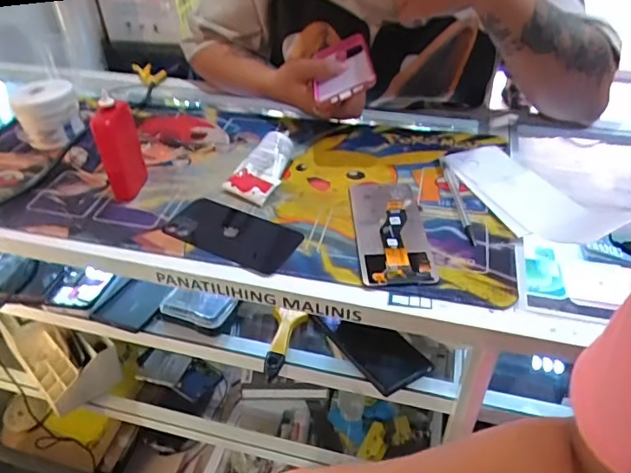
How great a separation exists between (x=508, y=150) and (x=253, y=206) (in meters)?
0.323

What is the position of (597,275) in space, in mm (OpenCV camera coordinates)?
(390, 54, 698)

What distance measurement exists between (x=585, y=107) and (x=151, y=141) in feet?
1.780

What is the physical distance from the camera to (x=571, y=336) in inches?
16.39

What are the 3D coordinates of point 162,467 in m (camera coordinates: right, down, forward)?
(-0.322, 0.487, 1.064)

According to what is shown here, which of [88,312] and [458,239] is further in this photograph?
[88,312]

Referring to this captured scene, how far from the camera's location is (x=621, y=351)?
28.6 centimetres

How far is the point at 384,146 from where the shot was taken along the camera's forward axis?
625 mm

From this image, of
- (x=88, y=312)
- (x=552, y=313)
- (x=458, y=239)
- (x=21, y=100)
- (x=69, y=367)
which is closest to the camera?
(x=552, y=313)

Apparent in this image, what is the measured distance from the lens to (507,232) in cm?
51.0

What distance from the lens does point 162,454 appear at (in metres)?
1.084

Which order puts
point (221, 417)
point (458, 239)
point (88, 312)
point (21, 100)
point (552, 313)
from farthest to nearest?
point (221, 417), point (88, 312), point (21, 100), point (458, 239), point (552, 313)

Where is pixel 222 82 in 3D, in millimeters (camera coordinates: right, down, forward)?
(-129, -214, 699)

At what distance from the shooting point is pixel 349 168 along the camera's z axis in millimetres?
586

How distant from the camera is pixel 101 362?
2.738ft

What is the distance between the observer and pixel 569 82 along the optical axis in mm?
598

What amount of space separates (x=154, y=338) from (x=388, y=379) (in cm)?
31.1

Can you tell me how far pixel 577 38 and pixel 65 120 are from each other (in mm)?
617

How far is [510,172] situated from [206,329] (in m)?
0.421

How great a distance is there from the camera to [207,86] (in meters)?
0.724

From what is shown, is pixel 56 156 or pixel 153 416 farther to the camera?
pixel 153 416

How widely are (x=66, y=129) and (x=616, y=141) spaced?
70.8 cm

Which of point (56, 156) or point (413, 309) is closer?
point (413, 309)
